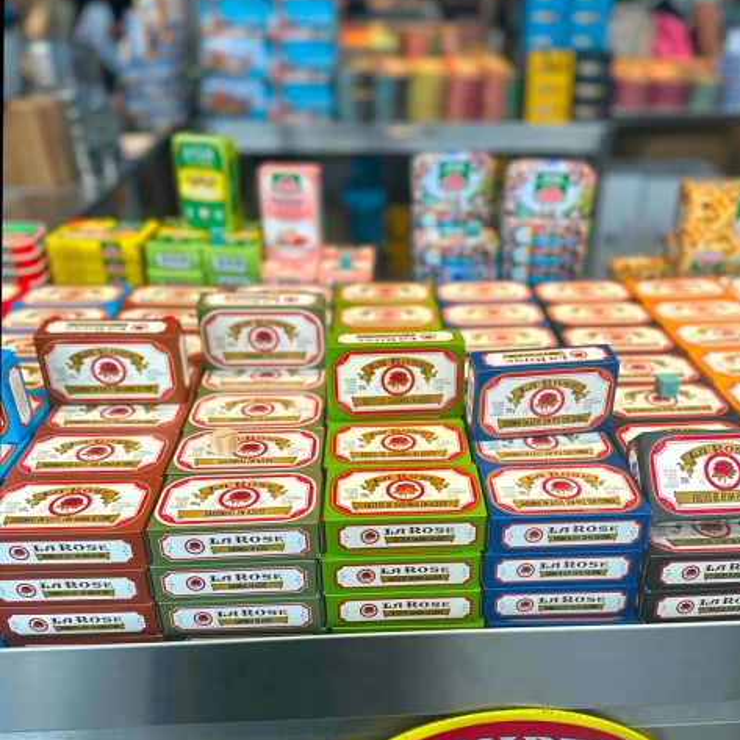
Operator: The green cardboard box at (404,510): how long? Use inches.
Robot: 4.3 in
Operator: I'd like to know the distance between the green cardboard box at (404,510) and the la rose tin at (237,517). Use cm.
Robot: 11.3 cm
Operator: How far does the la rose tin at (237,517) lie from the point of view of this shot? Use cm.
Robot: 77.4 cm
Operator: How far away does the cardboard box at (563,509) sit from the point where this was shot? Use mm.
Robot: 780 mm
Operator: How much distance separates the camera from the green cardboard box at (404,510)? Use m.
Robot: 0.777 m
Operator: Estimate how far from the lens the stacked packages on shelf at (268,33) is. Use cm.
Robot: 209.1 cm
